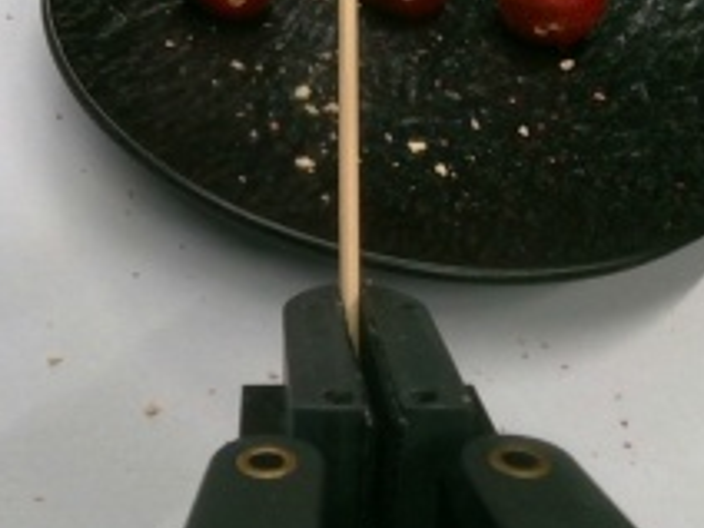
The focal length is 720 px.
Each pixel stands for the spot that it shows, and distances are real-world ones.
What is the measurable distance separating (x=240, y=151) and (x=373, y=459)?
10.8cm

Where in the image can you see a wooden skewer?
[343,107]

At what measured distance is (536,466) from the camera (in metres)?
0.072

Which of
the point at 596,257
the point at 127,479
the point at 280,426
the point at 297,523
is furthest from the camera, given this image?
the point at 596,257

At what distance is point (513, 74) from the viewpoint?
0.223m

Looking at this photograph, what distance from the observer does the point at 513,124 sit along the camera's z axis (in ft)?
0.683

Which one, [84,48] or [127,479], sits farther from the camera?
[84,48]

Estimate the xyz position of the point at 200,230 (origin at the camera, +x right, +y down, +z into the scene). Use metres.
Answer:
(-0.038, -0.008, 0.176)

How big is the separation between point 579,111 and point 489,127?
0.098ft

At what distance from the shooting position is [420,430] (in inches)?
3.00

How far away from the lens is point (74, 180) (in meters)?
0.178

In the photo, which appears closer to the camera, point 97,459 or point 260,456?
point 260,456

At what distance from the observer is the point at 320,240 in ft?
0.490

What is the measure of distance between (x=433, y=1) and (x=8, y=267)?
0.493ft

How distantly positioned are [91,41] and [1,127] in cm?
3.4

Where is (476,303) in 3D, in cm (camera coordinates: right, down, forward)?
(3.0, 1.0, 17.8)

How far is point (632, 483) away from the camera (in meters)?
0.156

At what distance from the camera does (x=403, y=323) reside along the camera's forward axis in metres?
0.096
